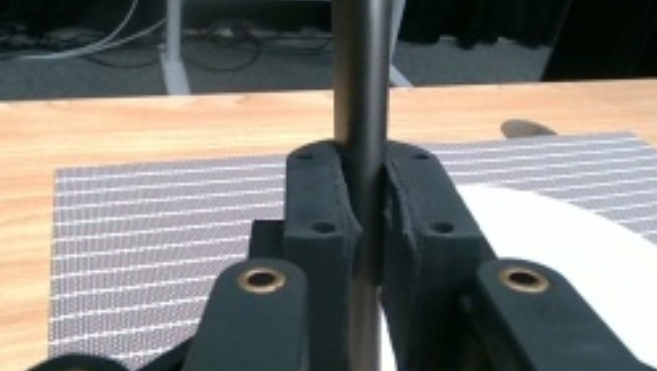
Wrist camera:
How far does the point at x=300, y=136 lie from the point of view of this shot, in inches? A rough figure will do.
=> 16 inches
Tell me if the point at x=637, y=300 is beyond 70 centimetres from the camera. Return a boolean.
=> false
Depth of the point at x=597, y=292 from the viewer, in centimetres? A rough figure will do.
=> 31 centimetres
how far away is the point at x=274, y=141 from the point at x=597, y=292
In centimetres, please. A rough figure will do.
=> 21 centimetres
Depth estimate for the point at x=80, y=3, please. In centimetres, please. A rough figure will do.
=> 178 centimetres
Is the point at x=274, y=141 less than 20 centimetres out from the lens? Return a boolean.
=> false
